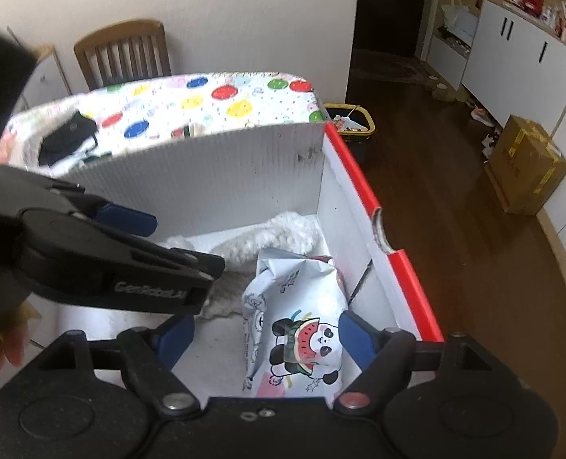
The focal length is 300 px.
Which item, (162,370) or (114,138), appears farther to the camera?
(114,138)

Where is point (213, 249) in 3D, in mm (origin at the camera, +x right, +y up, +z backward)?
(-50, -15, -214)

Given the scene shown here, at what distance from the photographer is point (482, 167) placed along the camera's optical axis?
4.781ft

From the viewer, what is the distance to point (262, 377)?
0.165 m

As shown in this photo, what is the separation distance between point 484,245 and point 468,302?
328 millimetres

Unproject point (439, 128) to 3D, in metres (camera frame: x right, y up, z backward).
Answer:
(1.010, 0.659, -1.662)

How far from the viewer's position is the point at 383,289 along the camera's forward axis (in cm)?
15.7

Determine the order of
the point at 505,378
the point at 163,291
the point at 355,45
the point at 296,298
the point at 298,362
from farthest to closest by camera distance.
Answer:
the point at 355,45 → the point at 296,298 → the point at 298,362 → the point at 163,291 → the point at 505,378

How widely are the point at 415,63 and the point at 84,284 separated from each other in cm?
294.6

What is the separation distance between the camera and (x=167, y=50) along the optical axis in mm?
965

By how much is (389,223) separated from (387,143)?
1.856 ft

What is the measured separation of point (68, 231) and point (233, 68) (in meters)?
1.189

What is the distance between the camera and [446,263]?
3.537 ft

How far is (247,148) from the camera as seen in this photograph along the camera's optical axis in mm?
208

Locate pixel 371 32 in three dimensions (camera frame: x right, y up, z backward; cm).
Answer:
(79.9, 175.4, -214.9)

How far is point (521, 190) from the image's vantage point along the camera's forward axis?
1.114 m

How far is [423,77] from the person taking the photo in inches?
81.40

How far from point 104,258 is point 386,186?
1.359 metres

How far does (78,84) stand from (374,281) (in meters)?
1.440

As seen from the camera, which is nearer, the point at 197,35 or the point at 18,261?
the point at 18,261

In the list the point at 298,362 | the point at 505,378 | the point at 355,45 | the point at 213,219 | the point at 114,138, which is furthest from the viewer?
the point at 355,45

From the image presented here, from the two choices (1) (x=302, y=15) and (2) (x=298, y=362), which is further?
(1) (x=302, y=15)

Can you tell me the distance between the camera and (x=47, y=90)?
2.754ft
